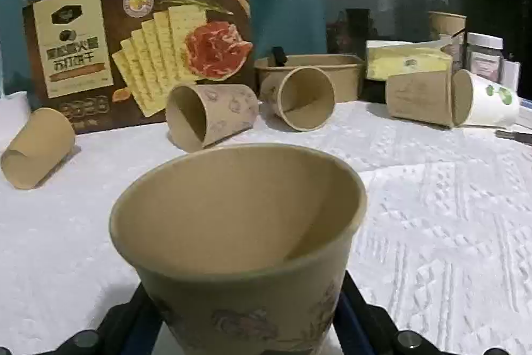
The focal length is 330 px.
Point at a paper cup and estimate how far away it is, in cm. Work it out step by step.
Location: (188, 111)
Endpoints: (166, 117), (254, 117)
Span in pixels = 254 − 166 = 88 px
True span ≈ 10.0 cm
Distance = focal length × true span ÷ span in pixels = 330 × 10.0 ÷ 88 = 37.5 cm
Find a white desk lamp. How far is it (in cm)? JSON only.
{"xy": [4, 115], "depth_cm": 44.2}
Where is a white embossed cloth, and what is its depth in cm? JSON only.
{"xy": [479, 254], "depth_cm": 16.7}
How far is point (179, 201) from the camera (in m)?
0.12
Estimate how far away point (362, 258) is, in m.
0.18
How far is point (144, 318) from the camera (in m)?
0.09
